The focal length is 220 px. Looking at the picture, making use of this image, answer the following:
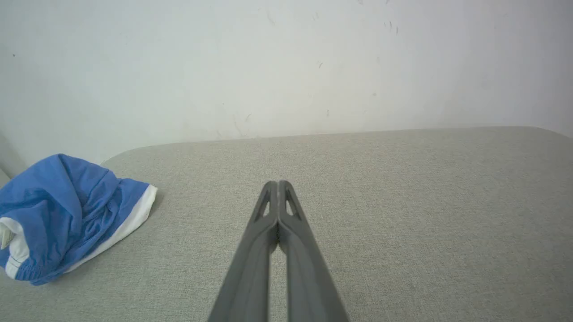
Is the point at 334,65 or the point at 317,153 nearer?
the point at 317,153

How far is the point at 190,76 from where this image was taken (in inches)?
22.30

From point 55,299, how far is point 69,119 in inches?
24.02

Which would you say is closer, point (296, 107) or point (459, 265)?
point (459, 265)

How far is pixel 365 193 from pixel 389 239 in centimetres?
7.4

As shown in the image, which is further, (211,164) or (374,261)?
(211,164)

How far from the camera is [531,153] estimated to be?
390 mm

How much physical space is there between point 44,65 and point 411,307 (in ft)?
2.92

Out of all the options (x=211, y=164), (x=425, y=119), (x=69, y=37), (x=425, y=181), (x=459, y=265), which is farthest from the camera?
(x=425, y=119)

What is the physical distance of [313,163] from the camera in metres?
0.38

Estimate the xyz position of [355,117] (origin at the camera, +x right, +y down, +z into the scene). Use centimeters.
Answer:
(20.6, -10.9, 64.6)

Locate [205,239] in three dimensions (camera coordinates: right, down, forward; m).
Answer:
(-0.094, 0.100, 0.262)

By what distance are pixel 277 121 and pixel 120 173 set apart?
0.39 m

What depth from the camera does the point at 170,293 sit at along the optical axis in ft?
0.71

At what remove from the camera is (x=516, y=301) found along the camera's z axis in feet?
0.63

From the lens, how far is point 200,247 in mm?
253

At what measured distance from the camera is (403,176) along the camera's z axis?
33.4 cm

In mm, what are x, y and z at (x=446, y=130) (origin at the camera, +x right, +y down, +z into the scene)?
(360, -54, 485)

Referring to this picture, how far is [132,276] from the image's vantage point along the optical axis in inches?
9.18

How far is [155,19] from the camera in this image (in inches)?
19.38

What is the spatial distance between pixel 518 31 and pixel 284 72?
1.986ft

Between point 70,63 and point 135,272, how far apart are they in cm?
60.5

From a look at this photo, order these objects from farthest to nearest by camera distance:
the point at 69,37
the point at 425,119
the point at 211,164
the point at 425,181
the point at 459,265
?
the point at 425,119 > the point at 69,37 > the point at 211,164 > the point at 425,181 > the point at 459,265
